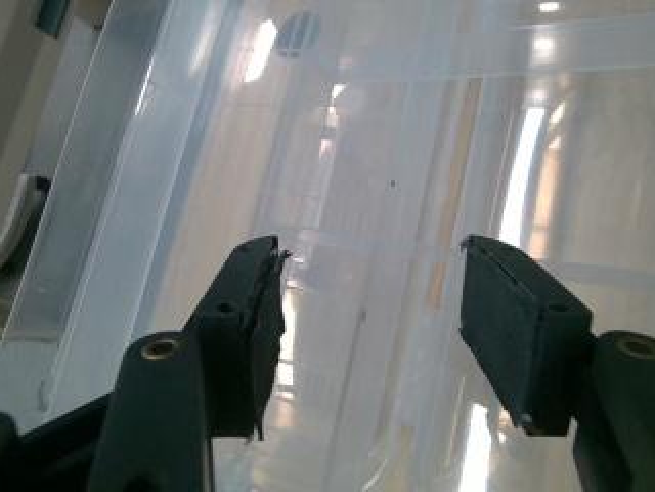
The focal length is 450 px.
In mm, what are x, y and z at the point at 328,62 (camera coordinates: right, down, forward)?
(1, -161, 388)

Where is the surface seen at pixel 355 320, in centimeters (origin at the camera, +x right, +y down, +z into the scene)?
(2.0, 5.4, 32.0)

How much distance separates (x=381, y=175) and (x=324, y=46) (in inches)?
5.65

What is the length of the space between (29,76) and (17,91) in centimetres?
5.2

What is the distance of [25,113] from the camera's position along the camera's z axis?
3.795 ft

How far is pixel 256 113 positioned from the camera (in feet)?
1.36

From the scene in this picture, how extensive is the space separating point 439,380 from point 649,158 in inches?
7.14

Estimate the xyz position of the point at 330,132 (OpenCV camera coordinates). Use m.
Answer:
(0.003, -0.094, 0.369)

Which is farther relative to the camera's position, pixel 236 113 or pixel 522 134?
pixel 236 113

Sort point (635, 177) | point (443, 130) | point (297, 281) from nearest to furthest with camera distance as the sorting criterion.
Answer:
point (635, 177) < point (443, 130) < point (297, 281)

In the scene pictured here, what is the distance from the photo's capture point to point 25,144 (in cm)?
116.4

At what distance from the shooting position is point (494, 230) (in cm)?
28.9

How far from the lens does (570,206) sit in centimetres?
27.1

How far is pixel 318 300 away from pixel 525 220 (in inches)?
6.11

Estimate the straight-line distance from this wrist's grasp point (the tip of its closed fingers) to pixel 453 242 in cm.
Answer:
20.0

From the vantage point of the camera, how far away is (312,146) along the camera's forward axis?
37.5 cm

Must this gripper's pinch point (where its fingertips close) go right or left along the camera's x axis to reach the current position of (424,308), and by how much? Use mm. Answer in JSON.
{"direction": "right", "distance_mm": 55}

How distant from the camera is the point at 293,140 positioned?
387 millimetres

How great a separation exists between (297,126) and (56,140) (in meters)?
1.65

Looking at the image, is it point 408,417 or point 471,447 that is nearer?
point 471,447

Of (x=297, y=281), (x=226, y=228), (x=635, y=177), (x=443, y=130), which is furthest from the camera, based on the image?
(x=226, y=228)

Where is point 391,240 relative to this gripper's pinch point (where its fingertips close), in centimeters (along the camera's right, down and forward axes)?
(3.7, -1.1, 20.8)

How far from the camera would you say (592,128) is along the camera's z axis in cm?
27.4

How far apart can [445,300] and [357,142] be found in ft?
0.47

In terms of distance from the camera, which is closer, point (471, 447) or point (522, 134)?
point (471, 447)

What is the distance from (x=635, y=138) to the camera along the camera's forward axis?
261 millimetres

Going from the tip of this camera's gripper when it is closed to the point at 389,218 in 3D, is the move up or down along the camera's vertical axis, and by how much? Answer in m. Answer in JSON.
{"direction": "up", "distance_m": 0.028}
